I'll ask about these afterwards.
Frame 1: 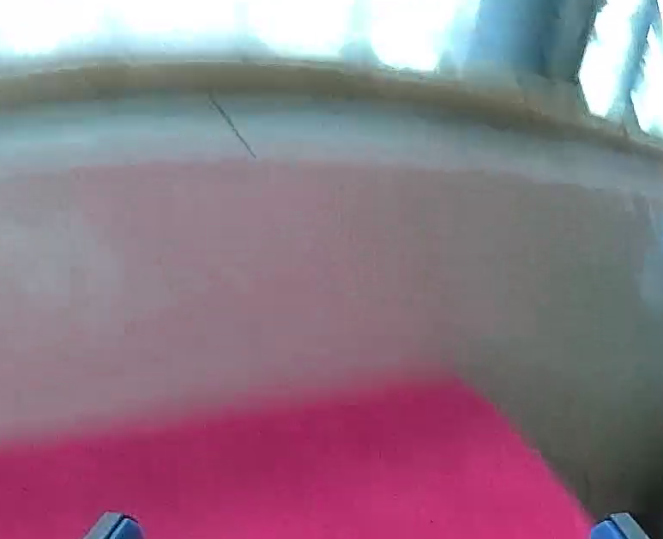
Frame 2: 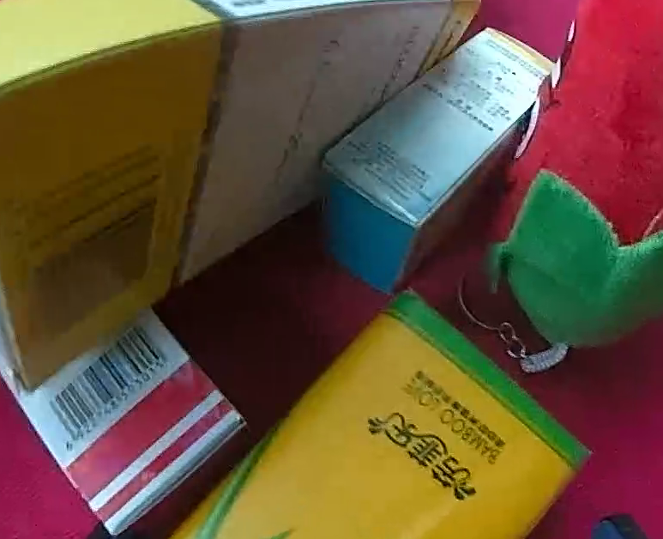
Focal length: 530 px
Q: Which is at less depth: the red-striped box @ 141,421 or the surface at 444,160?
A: The red-striped box @ 141,421.
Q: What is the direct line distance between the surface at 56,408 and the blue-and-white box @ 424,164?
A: Roughly 3.9 inches.
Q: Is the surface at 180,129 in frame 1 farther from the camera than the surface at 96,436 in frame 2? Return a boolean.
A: True
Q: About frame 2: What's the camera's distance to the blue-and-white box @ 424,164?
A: Roughly 4.9 inches.
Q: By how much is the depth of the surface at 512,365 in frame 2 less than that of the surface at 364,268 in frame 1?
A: 11.1 inches.
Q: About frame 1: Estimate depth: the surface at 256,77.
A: Roughly 14.4 inches.
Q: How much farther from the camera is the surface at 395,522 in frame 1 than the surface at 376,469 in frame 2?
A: 11.4 inches.
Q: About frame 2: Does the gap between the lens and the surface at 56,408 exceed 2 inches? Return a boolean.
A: True
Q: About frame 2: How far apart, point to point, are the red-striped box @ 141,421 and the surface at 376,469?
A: Roughly 1.9 inches.
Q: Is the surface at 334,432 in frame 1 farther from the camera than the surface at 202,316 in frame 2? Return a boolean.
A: True
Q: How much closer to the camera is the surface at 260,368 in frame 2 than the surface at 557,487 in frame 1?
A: 11.7 inches.
